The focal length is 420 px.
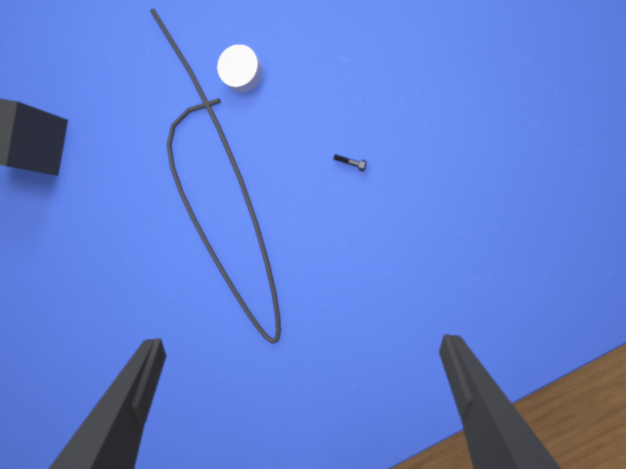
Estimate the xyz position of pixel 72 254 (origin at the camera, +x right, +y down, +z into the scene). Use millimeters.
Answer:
(-212, 18, 368)

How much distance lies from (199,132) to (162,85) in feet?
0.175

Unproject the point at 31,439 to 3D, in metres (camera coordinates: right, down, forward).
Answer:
(-0.253, 0.184, 0.374)

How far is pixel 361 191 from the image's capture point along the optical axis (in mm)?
319

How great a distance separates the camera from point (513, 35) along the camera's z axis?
300 millimetres

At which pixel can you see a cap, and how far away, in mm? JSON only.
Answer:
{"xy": [240, 68], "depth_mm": 325}

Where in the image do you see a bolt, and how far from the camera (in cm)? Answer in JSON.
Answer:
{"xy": [351, 162], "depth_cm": 31.5}

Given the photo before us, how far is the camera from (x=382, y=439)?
0.314 metres

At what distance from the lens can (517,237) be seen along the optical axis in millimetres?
298

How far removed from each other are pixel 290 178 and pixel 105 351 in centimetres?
22.0

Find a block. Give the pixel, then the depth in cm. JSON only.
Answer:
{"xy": [30, 138], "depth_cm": 33.8}

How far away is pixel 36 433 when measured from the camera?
37.3cm

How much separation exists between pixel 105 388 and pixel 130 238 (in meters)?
0.132

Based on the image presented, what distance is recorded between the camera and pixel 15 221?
0.380 metres

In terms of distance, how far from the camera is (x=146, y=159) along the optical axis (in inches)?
13.98

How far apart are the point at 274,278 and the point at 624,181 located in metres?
0.259

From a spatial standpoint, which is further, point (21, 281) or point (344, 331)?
point (21, 281)

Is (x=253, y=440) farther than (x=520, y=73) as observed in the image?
Yes

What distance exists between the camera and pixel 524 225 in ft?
0.974

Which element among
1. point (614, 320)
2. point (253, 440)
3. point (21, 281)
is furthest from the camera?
point (21, 281)
